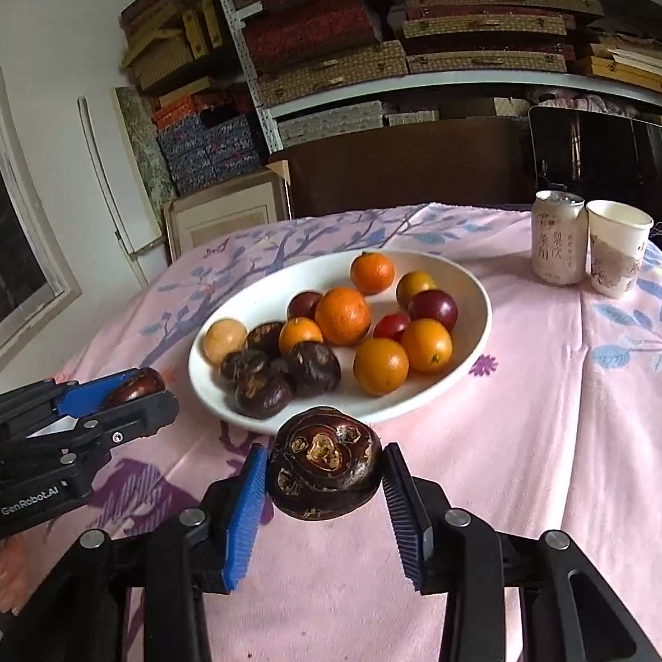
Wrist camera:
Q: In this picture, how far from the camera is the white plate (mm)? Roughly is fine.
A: 365 millimeters
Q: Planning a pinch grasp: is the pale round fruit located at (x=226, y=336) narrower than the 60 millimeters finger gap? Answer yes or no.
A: yes
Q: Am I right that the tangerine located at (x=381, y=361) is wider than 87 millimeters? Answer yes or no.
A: no
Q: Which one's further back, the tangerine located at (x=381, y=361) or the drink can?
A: the drink can
